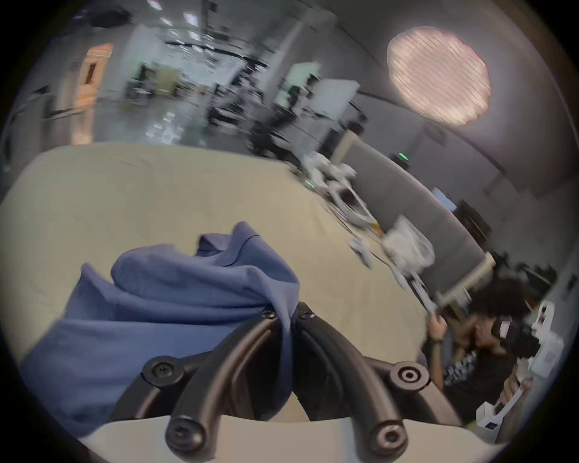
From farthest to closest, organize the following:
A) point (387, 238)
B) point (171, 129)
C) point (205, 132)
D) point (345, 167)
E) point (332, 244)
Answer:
point (205, 132), point (171, 129), point (345, 167), point (387, 238), point (332, 244)

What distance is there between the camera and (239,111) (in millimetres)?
3082

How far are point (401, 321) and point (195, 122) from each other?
161.43 inches

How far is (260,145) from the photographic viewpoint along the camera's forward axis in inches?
89.06

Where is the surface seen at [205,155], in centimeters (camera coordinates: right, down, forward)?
(-36.8, -33.6, 64.0)

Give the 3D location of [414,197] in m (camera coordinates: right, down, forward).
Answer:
(0.642, -0.178, 0.717)

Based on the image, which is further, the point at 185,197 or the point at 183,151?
the point at 183,151

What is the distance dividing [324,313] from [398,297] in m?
0.360

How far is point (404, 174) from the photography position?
754 millimetres

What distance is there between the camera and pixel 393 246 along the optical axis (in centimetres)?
68.6

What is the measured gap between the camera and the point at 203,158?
611 mm

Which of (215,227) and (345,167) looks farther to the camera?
(345,167)

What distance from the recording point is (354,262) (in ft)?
1.753

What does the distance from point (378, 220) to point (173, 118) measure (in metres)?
4.022

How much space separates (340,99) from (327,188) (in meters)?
2.348

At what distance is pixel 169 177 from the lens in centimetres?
42.5

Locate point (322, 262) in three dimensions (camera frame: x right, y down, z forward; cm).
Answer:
(8.9, 8.4, 46.0)

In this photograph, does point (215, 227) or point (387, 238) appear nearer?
point (215, 227)

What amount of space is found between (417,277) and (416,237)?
0.196m

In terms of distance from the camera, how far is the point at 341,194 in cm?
81.5

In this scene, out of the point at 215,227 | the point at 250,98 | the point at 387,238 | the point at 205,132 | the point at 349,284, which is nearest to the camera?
the point at 215,227

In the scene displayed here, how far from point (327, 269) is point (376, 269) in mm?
254

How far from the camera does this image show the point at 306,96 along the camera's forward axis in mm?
1903
